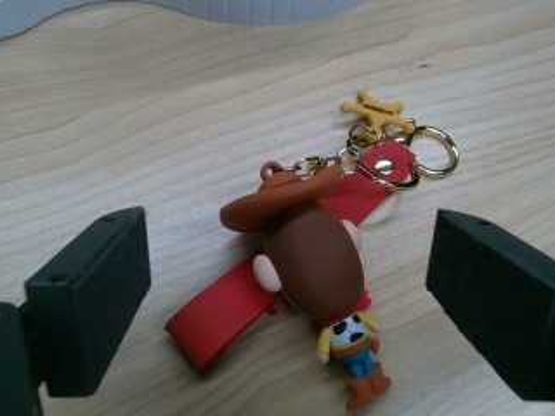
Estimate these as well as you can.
farther one between the point at <25, 264> and the point at <498, 236>: the point at <25, 264>
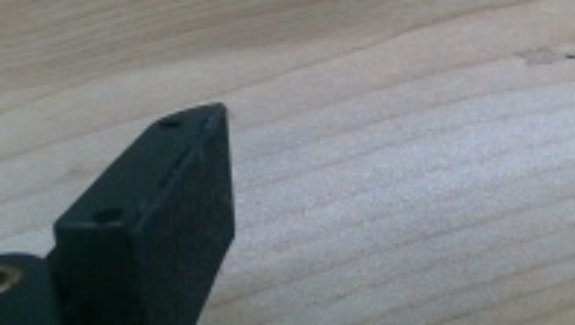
farther one between the point at <309, 136> and the point at <148, 285>: the point at <309, 136>
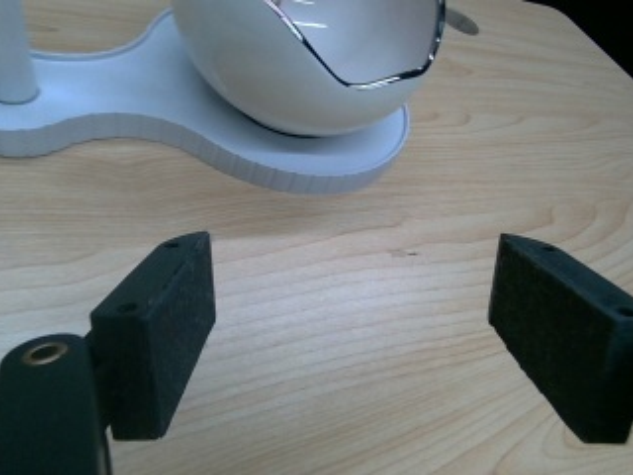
farther one between the point at <6, 240> and the point at <370, 270>: the point at <370, 270>
